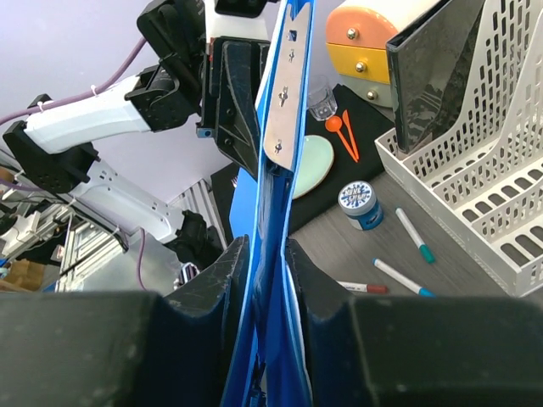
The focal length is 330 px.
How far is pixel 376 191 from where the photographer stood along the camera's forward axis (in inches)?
26.08

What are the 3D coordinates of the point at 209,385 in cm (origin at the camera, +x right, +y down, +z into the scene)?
(-1.3, 3.7, 6.6)

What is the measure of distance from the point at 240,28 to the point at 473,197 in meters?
0.468

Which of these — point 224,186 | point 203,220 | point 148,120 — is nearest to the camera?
point 148,120

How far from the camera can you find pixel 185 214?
678 millimetres

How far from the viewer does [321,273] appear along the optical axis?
0.323 feet

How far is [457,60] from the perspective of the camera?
0.467 metres

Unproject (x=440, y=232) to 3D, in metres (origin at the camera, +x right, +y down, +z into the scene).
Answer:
(0.279, 0.049, 0.548)

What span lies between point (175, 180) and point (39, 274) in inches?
84.09

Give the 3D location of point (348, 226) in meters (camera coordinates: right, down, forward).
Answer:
(0.146, 0.046, 0.644)

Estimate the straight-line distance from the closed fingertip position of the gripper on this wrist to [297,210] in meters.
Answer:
0.563

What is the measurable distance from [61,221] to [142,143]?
2.297ft

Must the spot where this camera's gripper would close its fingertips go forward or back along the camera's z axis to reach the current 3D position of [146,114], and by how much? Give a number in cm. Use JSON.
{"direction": "forward", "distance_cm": 25.6}

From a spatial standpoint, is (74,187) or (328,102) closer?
(74,187)

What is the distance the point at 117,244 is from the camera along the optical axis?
3.311 ft

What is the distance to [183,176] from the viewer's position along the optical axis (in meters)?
0.976

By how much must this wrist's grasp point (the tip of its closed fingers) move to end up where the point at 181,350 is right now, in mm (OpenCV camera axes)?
(-11, 4, -100)

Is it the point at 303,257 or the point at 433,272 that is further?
the point at 433,272

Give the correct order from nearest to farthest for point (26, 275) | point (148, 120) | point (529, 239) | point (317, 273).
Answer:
point (317, 273), point (148, 120), point (529, 239), point (26, 275)

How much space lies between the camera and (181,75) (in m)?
0.368

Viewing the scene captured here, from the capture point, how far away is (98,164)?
54.9cm

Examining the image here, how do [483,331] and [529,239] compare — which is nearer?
[483,331]

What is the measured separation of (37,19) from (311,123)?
627 mm

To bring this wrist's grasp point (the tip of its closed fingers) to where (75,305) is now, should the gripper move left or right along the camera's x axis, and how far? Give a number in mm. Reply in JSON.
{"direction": "left", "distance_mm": 17}

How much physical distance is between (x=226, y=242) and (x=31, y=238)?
102.1 centimetres

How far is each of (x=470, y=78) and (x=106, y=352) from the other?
23.20 inches

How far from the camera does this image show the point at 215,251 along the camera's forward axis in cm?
72.9
